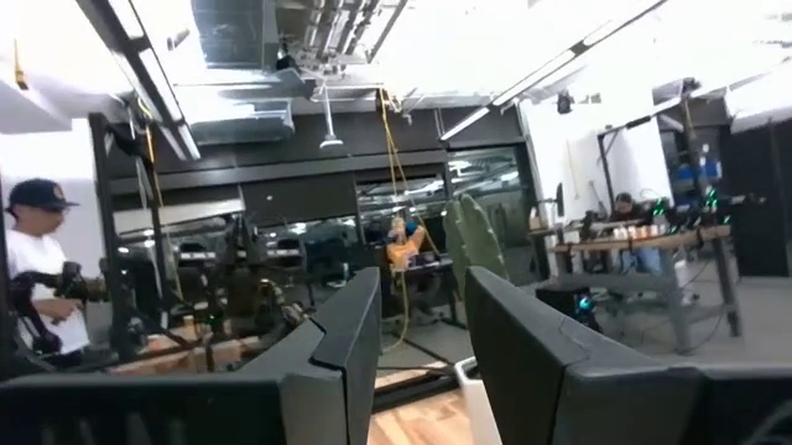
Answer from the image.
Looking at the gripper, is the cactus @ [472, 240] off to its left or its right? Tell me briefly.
Compared with the jaws, the cactus @ [472, 240] is off to the right.
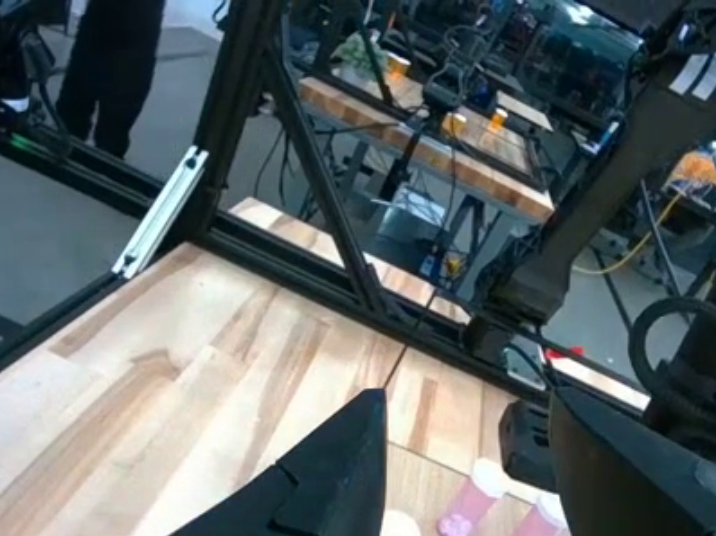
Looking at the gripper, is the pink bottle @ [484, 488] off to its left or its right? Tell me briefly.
Compared with the jaws, the pink bottle @ [484, 488] is off to the right.
